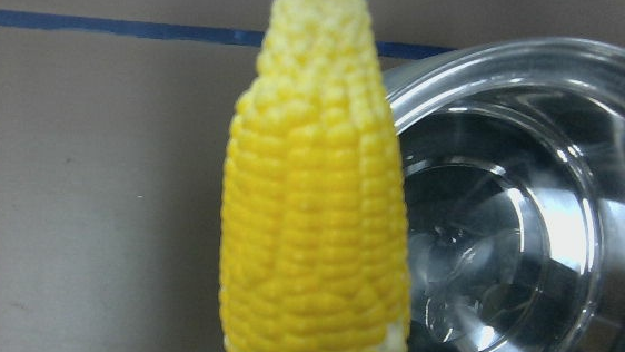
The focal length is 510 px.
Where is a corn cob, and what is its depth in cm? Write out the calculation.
Location: (315, 280)
Edge pixels: (222, 201), (403, 201)
Size in pixels = 403 - 222 = 181 px
Real size ≈ 3.9 cm
Depth = focal length * real size / size in pixels = 510 * 3.9 / 181 = 11.0 cm
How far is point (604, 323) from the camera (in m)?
0.309
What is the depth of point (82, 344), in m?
0.347
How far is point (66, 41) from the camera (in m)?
0.322
